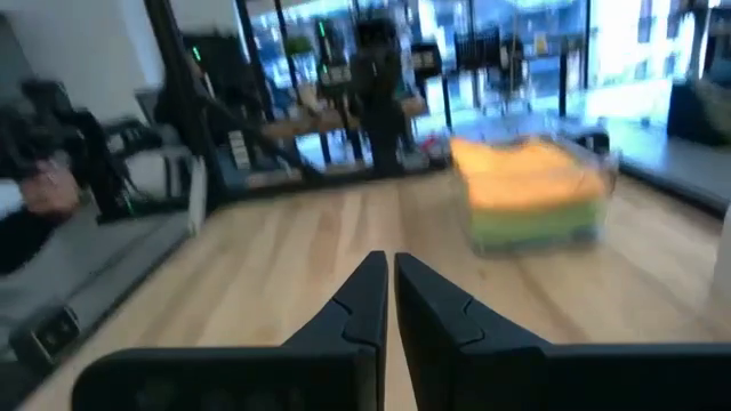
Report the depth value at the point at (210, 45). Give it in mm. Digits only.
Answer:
2926
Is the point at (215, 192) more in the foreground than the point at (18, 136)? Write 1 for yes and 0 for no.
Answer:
0
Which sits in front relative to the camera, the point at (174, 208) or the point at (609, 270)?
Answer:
point at (609, 270)
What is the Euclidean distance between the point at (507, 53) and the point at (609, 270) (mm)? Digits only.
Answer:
3974
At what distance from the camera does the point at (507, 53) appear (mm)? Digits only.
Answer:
3793
